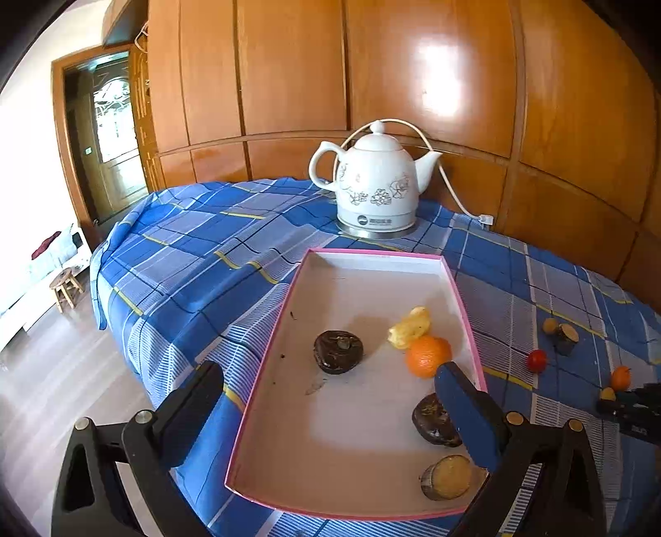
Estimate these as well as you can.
Of the pair the pink-rimmed tray at pixel (265, 388) and pixel (252, 238), the one farther out is pixel (252, 238).
The distance separating pixel (252, 238) and the pink-rimmed tray at pixel (265, 388) is roughly 285mm.
The distance separating the white kettle at pixel (378, 186) and pixel (197, 118) is roughly 845mm.
The picture puts the white kettle at pixel (378, 186) at a depth of 363mm.
Comparing pixel (343, 307) and pixel (518, 220), the more distant object is pixel (518, 220).
